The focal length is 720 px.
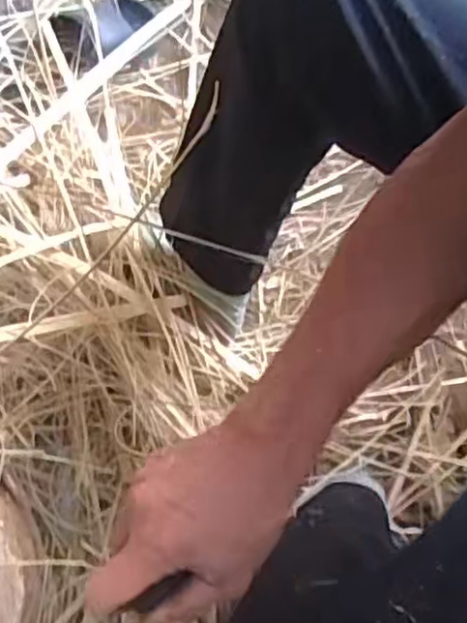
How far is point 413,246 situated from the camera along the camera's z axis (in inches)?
16.93

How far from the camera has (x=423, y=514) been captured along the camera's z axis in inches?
35.57

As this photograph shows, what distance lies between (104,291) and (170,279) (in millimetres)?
74

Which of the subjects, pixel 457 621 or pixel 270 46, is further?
pixel 270 46

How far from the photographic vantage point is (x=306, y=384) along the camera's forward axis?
439 mm

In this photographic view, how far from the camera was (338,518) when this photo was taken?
2.429ft

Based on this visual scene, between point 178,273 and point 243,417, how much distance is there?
364mm

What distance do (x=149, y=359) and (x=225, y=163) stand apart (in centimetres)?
22.1

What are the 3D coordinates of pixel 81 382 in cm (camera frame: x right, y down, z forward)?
(-17.3, 7.8, 80.4)

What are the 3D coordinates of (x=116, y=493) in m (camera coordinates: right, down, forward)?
(-0.127, 0.189, 0.774)

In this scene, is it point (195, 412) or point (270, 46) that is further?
point (195, 412)

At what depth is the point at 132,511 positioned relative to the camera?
429 millimetres

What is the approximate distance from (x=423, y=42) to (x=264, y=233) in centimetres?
26.5

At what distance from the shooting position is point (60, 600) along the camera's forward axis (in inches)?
29.82

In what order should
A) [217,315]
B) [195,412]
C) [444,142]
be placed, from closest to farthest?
1. [444,142]
2. [195,412]
3. [217,315]

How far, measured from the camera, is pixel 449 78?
0.52m

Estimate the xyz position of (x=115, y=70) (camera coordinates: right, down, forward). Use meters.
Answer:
(-0.161, -0.330, 0.934)

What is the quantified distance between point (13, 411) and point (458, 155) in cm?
54.9

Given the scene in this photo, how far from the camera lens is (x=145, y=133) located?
3.131 feet

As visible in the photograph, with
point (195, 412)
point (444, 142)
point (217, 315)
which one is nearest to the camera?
point (444, 142)

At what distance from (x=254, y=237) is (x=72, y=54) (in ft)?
1.33

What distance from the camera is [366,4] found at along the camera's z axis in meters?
0.49
